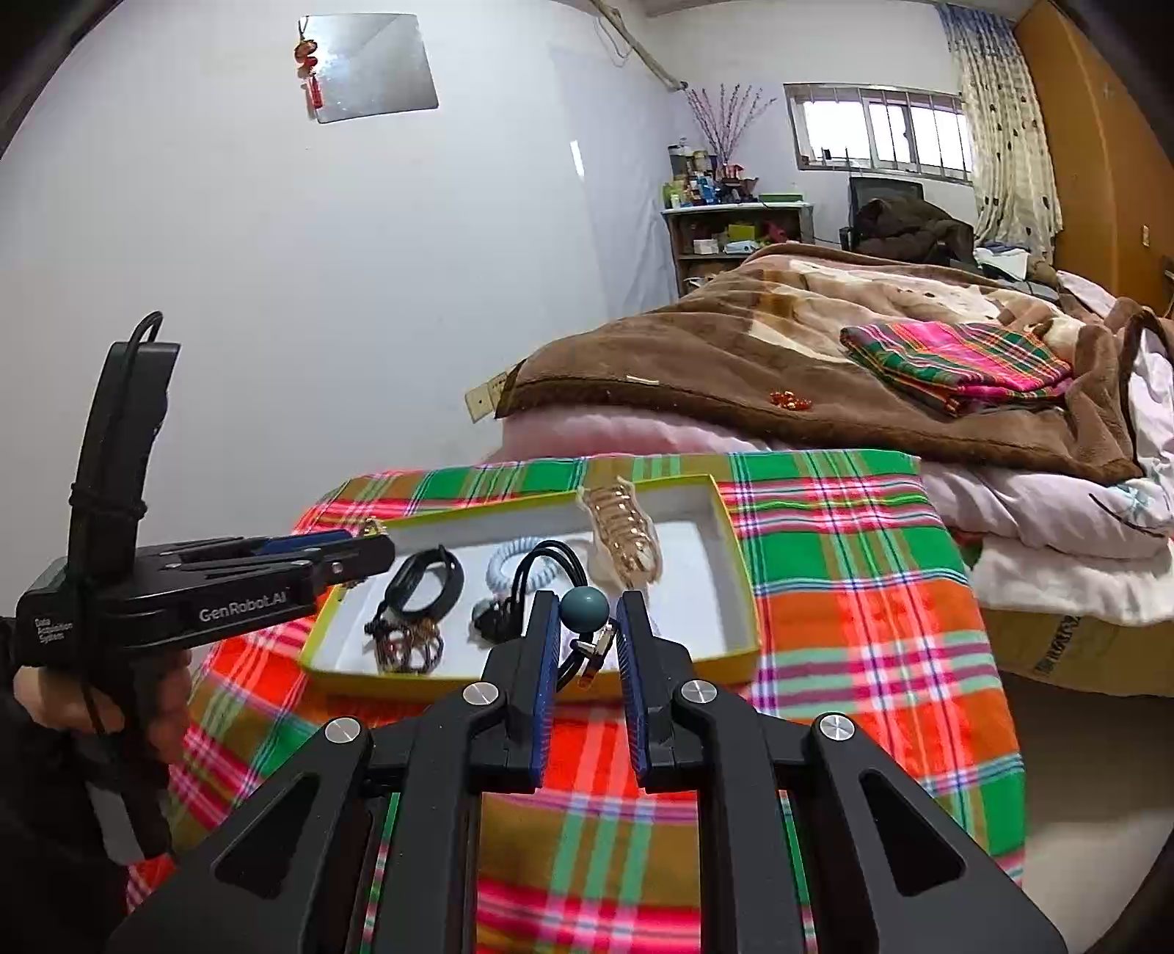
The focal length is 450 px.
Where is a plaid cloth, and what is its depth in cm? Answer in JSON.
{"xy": [866, 604], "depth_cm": 22.7}
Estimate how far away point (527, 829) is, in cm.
16.8
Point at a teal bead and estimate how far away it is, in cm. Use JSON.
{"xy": [585, 610], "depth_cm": 11.6}
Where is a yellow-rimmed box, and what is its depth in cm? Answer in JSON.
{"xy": [703, 607], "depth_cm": 25.8}
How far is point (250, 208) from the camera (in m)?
0.621
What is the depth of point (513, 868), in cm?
15.2
